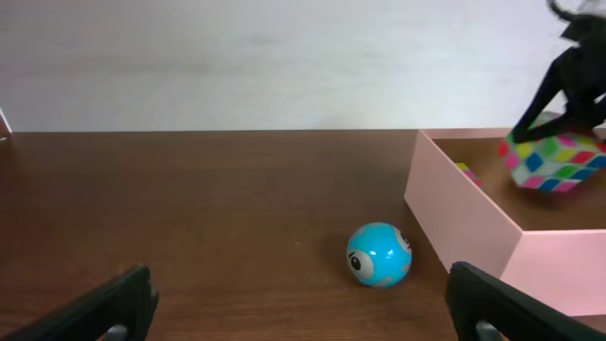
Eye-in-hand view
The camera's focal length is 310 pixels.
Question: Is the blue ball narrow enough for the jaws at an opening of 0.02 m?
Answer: No.

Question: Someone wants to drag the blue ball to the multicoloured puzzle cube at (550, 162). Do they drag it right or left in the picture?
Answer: right

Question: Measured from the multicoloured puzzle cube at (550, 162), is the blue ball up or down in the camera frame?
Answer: down

